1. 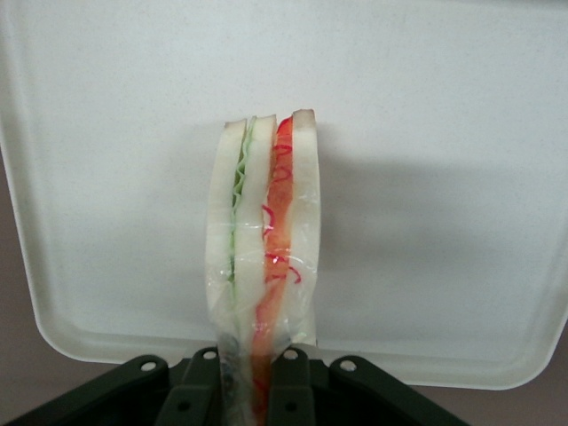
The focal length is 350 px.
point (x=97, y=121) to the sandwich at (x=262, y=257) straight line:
6 inches
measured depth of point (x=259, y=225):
6 inches
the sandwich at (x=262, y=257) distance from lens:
5 inches
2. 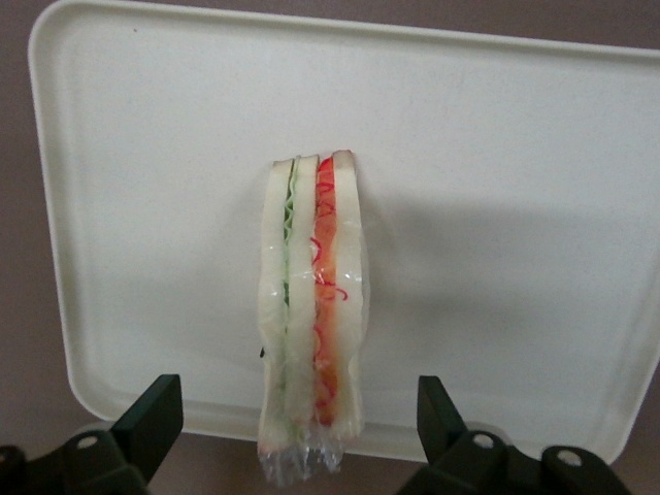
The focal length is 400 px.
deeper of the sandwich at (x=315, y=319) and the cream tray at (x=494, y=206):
The cream tray
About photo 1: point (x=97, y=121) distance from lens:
8 inches
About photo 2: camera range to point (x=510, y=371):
10 inches
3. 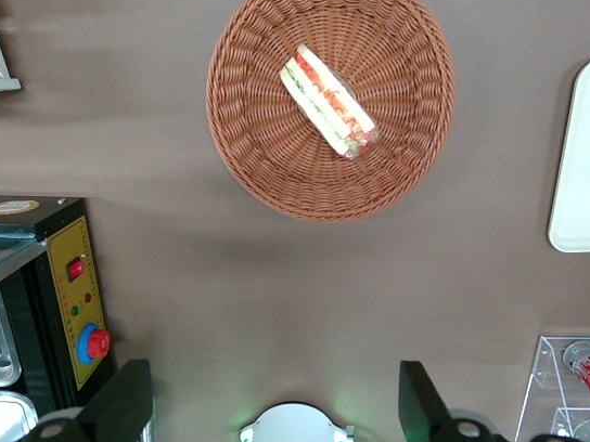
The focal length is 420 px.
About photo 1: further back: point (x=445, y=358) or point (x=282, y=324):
Point (x=445, y=358)
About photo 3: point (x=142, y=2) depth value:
21 inches
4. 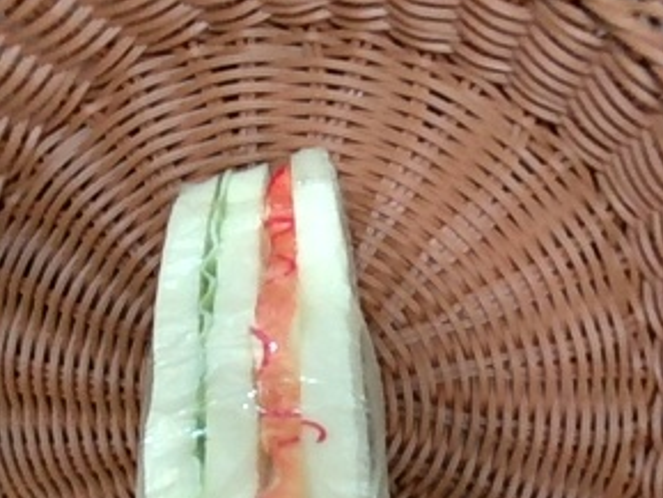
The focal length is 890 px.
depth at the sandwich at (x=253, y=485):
7 inches
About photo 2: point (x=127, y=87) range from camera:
9 inches
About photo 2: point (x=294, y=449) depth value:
7 inches
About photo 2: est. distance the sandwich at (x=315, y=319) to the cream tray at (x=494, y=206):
5 inches
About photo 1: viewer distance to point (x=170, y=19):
8 inches
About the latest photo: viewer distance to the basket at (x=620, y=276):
11 inches
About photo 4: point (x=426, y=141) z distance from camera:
11 inches
